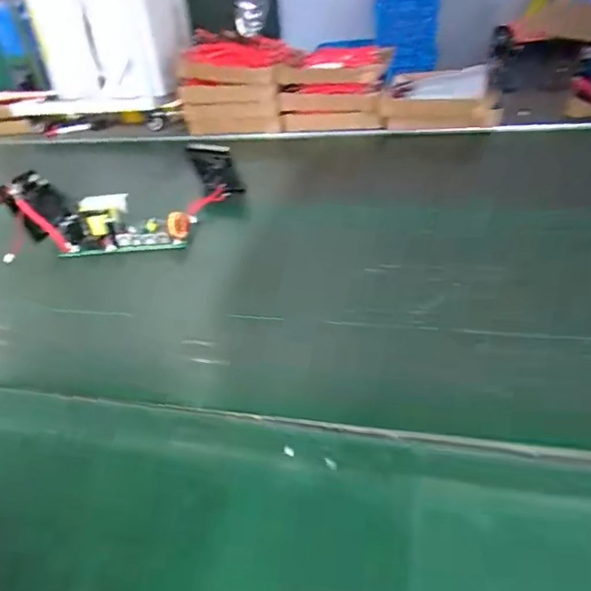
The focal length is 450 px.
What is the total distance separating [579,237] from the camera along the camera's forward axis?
1.107m

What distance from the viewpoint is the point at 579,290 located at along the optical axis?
46.46 inches

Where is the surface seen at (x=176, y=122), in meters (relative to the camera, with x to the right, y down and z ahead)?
(-0.297, -0.430, 1.130)

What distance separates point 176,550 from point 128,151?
1135 mm

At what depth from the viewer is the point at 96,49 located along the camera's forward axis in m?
1.177

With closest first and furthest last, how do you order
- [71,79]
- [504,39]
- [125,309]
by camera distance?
[71,79], [504,39], [125,309]

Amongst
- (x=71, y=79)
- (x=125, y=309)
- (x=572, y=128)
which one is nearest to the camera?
(x=572, y=128)

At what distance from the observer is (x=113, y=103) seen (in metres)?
1.203

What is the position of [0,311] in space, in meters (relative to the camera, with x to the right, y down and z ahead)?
(-1.452, 0.080, 2.231)

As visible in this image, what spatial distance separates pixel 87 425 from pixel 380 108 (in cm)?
80.2

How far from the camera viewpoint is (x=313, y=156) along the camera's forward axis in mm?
1090

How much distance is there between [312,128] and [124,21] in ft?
1.773

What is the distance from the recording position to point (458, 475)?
0.316 meters

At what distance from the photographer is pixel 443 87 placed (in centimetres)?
98.9

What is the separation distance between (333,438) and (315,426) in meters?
0.021

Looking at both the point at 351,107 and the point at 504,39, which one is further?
the point at 504,39

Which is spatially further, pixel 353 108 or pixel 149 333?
pixel 149 333

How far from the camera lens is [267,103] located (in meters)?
1.026

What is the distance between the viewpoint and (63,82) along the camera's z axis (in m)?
1.257

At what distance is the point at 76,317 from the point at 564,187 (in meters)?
1.925

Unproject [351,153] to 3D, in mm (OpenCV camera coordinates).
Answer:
(130, -333, 1062)

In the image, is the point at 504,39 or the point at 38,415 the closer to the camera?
the point at 38,415

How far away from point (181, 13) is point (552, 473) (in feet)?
4.122
